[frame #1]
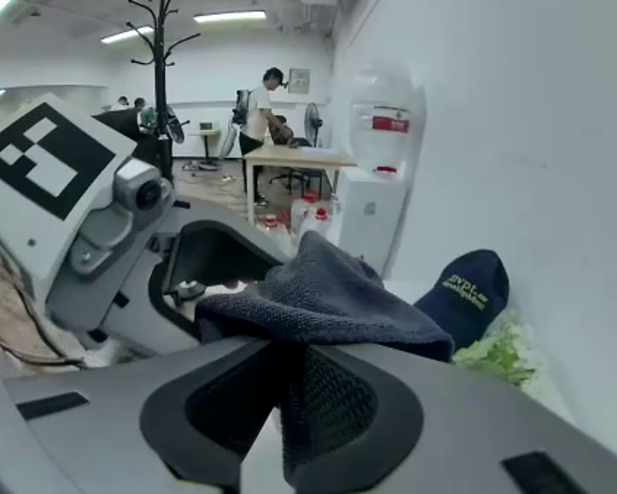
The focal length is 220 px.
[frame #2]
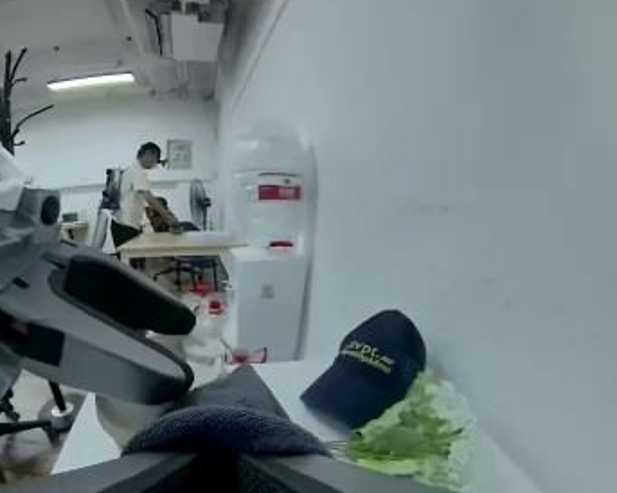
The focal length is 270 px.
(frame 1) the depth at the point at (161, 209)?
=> 12 cm
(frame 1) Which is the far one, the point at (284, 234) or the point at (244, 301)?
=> The point at (284, 234)
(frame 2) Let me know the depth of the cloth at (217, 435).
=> 8 cm
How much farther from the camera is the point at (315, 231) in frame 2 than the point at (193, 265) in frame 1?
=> 94 cm
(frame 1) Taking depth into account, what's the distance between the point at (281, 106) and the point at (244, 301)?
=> 477 cm
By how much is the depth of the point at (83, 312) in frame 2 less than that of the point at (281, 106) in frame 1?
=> 379 cm
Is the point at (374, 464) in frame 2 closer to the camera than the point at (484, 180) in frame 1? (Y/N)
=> Y
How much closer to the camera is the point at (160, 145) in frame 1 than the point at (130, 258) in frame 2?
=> 75 cm
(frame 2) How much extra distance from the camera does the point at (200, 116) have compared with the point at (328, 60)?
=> 332 cm
